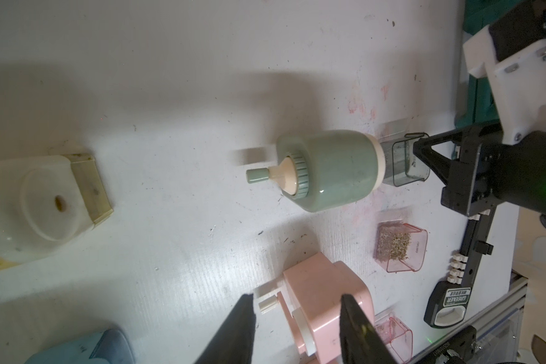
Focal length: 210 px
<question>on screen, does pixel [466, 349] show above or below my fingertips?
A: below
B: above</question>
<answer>A</answer>
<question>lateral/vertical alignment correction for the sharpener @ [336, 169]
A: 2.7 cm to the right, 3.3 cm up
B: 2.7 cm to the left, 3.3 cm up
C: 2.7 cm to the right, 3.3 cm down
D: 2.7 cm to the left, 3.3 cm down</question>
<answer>A</answer>
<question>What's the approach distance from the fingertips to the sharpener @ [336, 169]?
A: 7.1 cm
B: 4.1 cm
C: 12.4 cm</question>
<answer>A</answer>
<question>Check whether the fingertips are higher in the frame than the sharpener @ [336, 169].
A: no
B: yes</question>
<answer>A</answer>
